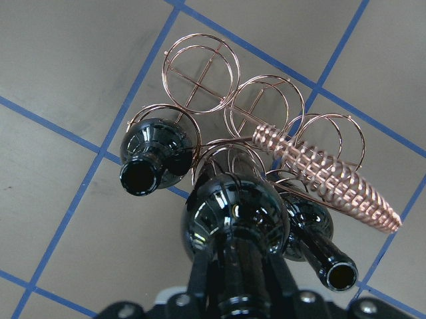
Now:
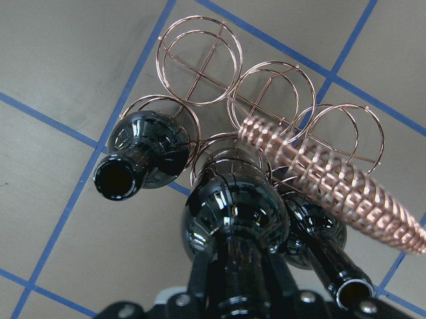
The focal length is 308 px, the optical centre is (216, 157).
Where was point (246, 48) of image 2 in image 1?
[241, 62]
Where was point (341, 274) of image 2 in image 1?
[329, 259]
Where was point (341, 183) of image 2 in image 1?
[332, 176]
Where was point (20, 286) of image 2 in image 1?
[20, 288]
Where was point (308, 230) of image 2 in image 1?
[299, 224]
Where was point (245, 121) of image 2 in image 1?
[258, 128]
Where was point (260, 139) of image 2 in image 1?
[270, 142]
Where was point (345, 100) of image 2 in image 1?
[329, 110]
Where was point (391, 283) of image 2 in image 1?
[373, 278]
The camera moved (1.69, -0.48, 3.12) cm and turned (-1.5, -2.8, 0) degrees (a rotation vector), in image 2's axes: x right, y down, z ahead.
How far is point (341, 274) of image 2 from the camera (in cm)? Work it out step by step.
In image 1: (329, 259)
Lens distortion: small
Corrected for the turn = (329, 259) rotated by (1.5, 2.8, 0) degrees = (345, 252)
Parallax in y = 252 - 274 = -22 px
Pixels from centre = 252 - 157 = 95 px
Depth = (focal length * move down - pixels from centre * move ahead) / parallax = (308 * (-0.48) - 95 * 3.12) / (-22) = (-147.84 - 296.4) / (-22) = -444.24 / (-22) = 20.2 cm
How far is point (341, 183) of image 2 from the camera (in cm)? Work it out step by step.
In image 1: (332, 176)
Lens distortion: small
Corrected for the turn = (332, 176) rotated by (1.5, 2.8, 0) degrees = (349, 168)
Parallax in y = 168 - 183 = -15 px
Pixels from centre = 168 - 157 = 11 px
Depth = (focal length * move down - pixels from centre * move ahead) / parallax = (308 * (-0.48) - 11 * 3.12) / (-15) = (-147.84 - 34.32) / (-15) = -182.16 / (-15) = 12.1 cm
